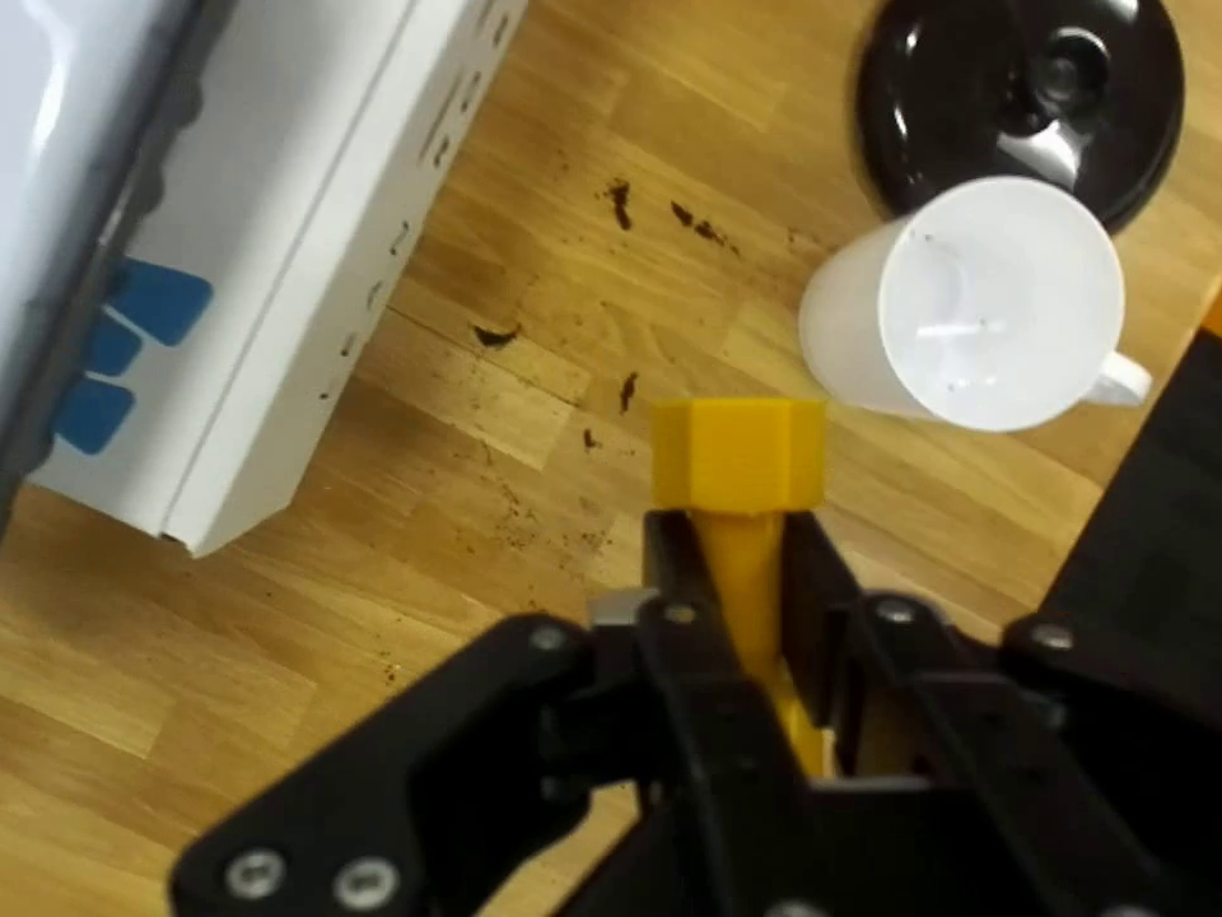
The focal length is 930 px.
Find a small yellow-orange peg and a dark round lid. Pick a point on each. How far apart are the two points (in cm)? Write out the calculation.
Small yellow-orange peg: pixel (738, 455), depth ≈ 16.1 cm
Dark round lid: pixel (1027, 94), depth ≈ 32.6 cm
Gap in the image plane ≈ 18.3 cm
Depth gap = 32.6 - 16.1 = 16.5 cm
Total distance = √(gap in the image plane² + depth gap²) = √(18.3² + 16.5²) = 24.6 cm
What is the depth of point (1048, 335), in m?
0.29
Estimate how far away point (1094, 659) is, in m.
0.12
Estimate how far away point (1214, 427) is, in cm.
116.9
